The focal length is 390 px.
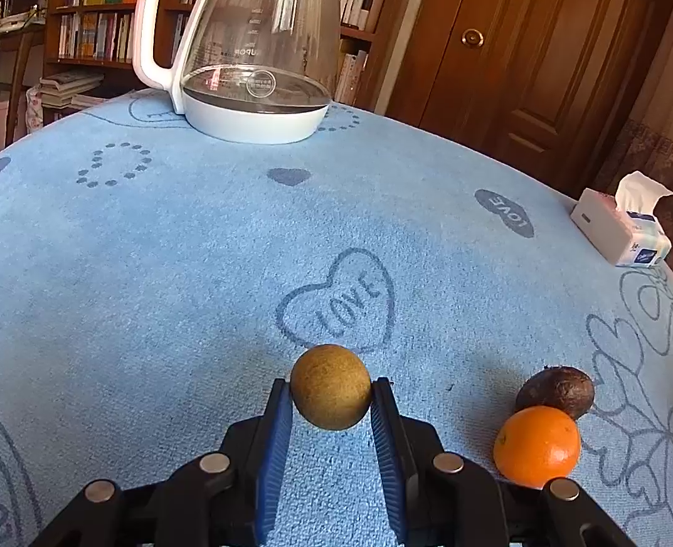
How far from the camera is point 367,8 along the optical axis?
989 mm

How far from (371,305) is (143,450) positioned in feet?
0.439

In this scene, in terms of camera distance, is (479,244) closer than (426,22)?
Yes

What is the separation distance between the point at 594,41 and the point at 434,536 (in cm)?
150.8

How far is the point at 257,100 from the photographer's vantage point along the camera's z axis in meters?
0.295

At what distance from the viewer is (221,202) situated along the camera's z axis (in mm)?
236

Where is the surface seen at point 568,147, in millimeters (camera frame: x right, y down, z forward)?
(841, -467, 1163)

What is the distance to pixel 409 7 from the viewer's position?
3.575 feet

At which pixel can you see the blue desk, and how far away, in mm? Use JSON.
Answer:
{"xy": [116, 285], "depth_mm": 165}

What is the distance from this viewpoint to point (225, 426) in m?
0.134

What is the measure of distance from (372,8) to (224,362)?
1.207 m

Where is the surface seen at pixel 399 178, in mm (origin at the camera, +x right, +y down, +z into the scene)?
(56, -85, 333)

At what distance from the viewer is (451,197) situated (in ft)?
1.096

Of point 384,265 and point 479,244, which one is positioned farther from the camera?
point 479,244

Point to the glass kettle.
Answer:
(260, 41)

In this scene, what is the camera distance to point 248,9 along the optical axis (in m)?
0.268

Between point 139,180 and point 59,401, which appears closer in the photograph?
point 59,401

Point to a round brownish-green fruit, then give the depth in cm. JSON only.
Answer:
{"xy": [330, 386], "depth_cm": 11.0}

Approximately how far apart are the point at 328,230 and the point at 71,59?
1.867 metres

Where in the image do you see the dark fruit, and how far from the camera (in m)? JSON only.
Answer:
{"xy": [556, 390], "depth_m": 0.150}

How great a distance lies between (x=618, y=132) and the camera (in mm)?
1054
